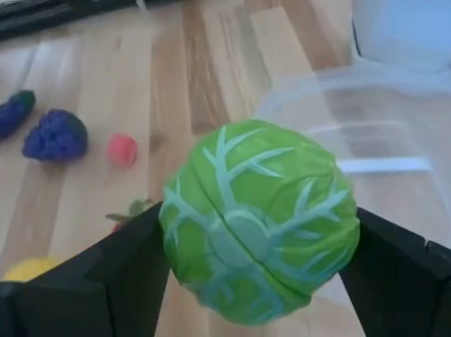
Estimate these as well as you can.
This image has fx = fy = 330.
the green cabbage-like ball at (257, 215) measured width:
45 millimeters
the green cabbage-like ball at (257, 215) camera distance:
75 millimeters
